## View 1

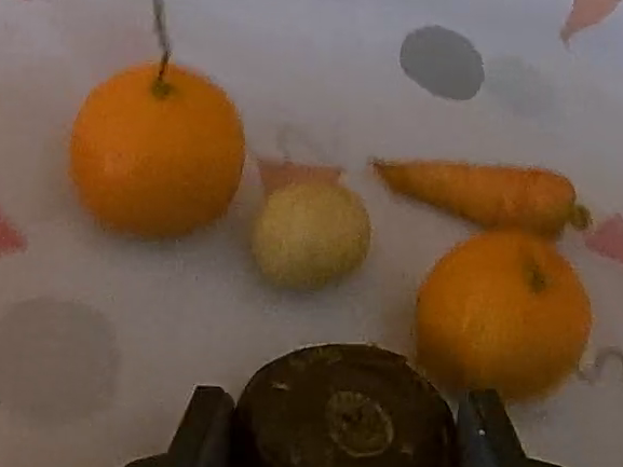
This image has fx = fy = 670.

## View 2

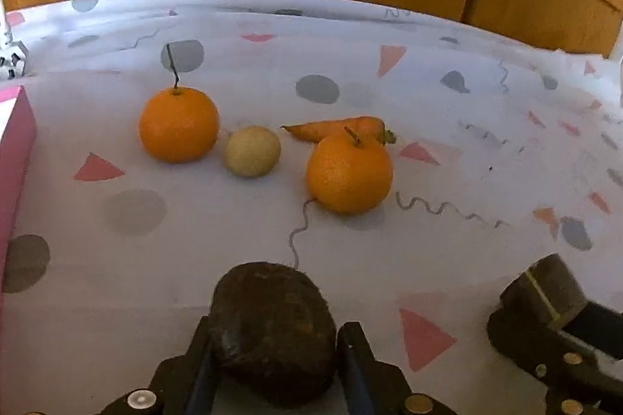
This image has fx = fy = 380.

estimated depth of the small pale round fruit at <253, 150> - 17.1 cm.
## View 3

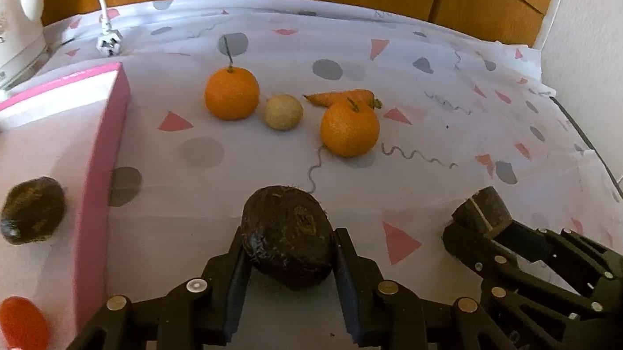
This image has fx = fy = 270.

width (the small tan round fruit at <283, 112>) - 2.8 cm.
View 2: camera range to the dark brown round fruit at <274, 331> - 9.3 cm.
